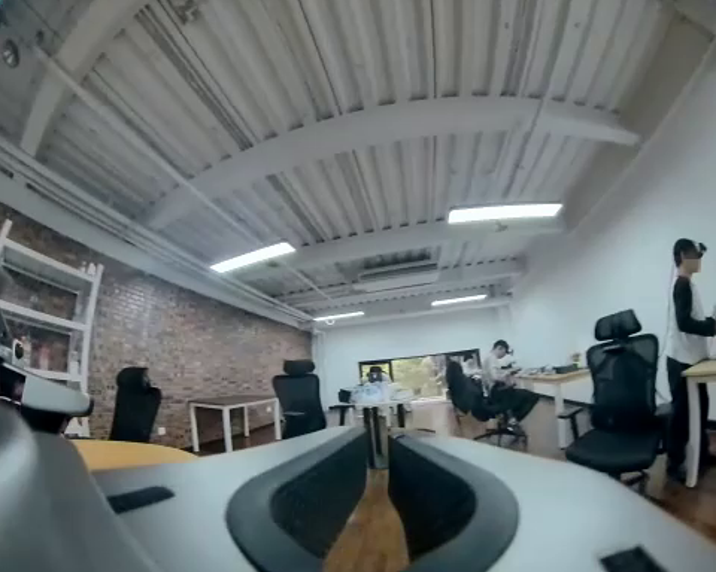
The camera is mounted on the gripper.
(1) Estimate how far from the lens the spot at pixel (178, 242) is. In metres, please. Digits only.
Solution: 2.68
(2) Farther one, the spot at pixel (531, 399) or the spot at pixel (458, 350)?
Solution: spot at pixel (458, 350)
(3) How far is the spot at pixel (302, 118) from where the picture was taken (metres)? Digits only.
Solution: 1.54
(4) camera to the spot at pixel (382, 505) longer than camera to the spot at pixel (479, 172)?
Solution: no
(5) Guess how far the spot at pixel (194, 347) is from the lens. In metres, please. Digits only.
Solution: 2.69
